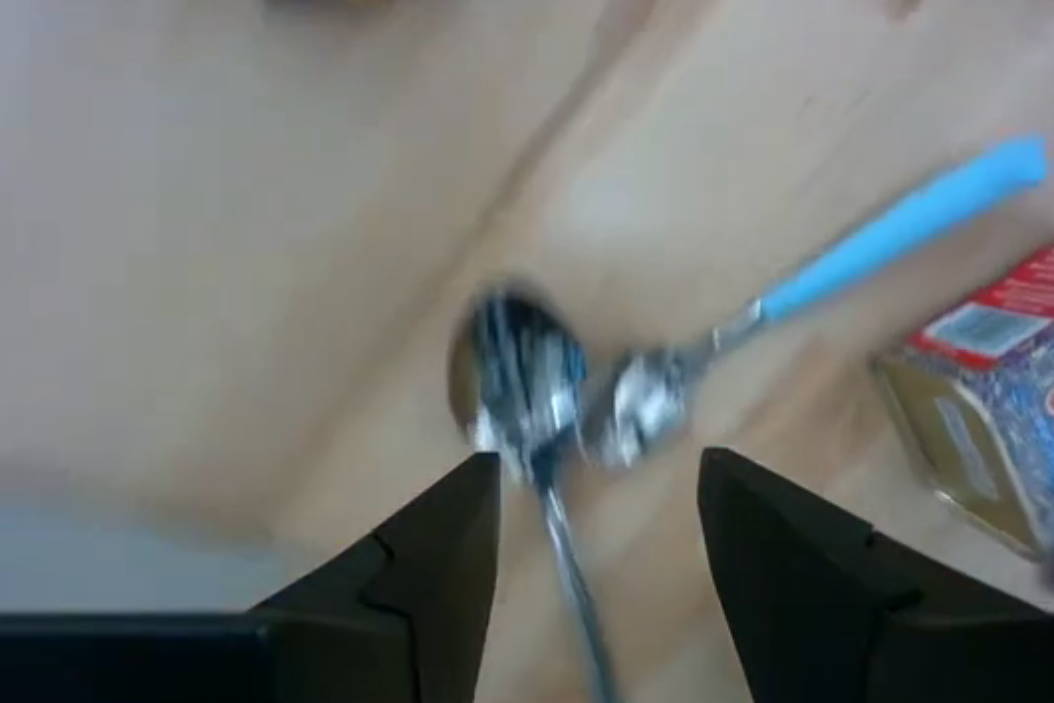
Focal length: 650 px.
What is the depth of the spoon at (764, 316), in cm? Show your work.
Real size ≈ 16.3 cm
Endpoints: (584, 442), (1022, 137)
Size in the image = √((1022 - 584)² + (442 - 137)²) = 534 px
Distance from the camera = focal length × real size / size in the image = 650 × 16.3 / 534 = 19.8 cm
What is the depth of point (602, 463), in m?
0.20
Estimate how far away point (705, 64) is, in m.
0.18
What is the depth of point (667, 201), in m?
0.18
